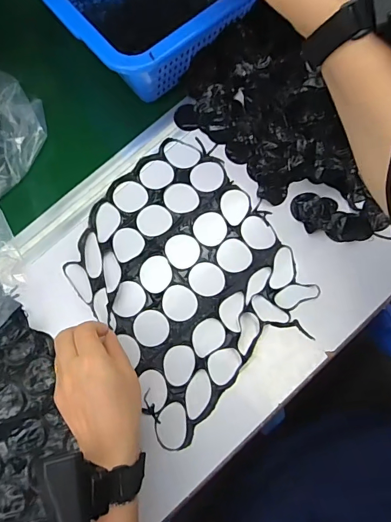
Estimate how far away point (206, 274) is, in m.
0.457
